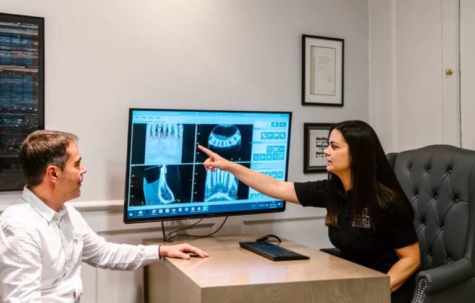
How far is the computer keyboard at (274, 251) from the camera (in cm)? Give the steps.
Endpoints: (239, 243), (309, 258)
Actual size ≈ 32.4 cm
Apparent size = √((309 - 239)² + (258 - 243)²) = 72 px
Focal length ≈ 480 px
Depth = focal length × actual size / apparent size = 480 × 32.4 / 72 = 216.0 cm
